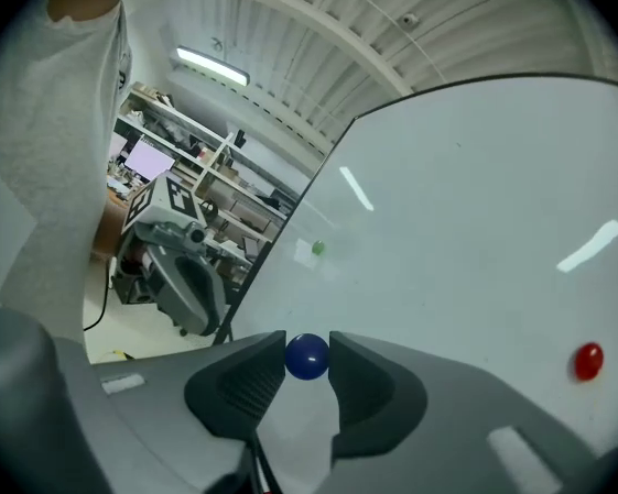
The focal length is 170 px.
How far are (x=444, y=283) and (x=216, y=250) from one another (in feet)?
7.26

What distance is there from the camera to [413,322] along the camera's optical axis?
5.84 inches

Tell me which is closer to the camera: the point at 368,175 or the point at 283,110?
the point at 368,175

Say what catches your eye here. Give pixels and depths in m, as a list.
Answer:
- blue magnet (309, 358): 0.091 m

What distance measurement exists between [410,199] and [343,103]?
7.146 feet

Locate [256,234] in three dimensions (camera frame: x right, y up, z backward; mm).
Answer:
(-759, 177, -2334)

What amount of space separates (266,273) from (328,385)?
0.35 meters

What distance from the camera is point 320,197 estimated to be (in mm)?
446

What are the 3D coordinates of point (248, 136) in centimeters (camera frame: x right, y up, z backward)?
(-149.8, 273.9, -361.2)

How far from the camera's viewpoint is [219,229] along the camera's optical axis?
8.423 feet

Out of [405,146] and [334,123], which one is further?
[334,123]

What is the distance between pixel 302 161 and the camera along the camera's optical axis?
2773 millimetres

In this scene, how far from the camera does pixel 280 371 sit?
9.2 cm

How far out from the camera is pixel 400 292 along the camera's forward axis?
176 millimetres

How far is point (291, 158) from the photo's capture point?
2819 millimetres

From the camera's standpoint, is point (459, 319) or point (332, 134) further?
point (332, 134)

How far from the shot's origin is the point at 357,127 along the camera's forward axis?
0.51 meters

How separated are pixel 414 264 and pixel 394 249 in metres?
0.04
